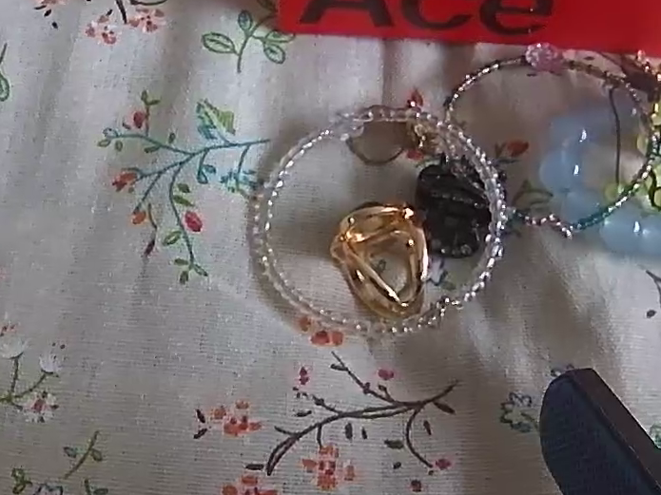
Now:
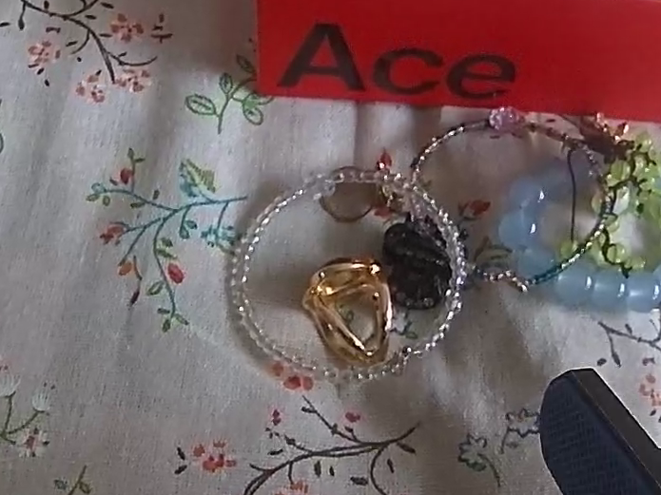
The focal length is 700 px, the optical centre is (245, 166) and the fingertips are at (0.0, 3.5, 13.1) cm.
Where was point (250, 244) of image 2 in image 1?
[273, 188]
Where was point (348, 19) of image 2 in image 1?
out of view
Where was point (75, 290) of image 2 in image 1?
[86, 242]
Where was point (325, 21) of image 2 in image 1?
out of view
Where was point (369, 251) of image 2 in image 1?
[402, 194]
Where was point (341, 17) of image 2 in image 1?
out of view
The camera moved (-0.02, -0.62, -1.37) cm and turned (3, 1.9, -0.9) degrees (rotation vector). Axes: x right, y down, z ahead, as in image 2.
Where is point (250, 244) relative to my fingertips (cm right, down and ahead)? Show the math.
In image 1: (273, 188)
Lens distortion: small
Corrected for the turn = (273, 188) rotated by (-3, -1.9, 0.9) degrees = (249, 225)
Disparity in y = 225 - 244 = -19 px
Pixels from centre = 225 - 166 = 59 px
Depth = (focal length * move down - pixels from centre * move ahead) / disparity = (700 * (-0.62) - 59 * (-1.37)) / (-19) = (-434 - (-80.83)) / (-19) = -353.17 / (-19) = 18.6 cm
Right of the camera = (x - centre x) * depth / focal length = (250 - 245) * 18.6 / 700 = 0.1 cm
Down from the camera = (y - centre y) * depth / focal length = (244 - 166) * 18.6 / 700 = 2.1 cm
Offset = (right, down, depth) - fingertips = (0.1, 2.1, 18.6) - (0.0, 3.5, 13.1) = (0.1, -1.4, 5.5) cm
Would closing now pinch that exact spot? no
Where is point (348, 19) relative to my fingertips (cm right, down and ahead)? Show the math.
In image 1: out of view, so can't triangulate
Depth by eye ≈ 18.9 cm
Right of the camera = (x - centre x) * depth / focal length = (348 - 245) * 18.9 / 700 = 2.8 cm
Down from the camera = (y - centre y) * depth / focal length = (19 - 166) * 18.9 / 700 = -4.0 cm
Offset = (right, down, depth) - fingertips = (2.8, -4.0, 18.9) - (0.0, 3.5, 13.1) = (2.8, -7.5, 5.8) cm
Would closing now pinch that exact spot? no
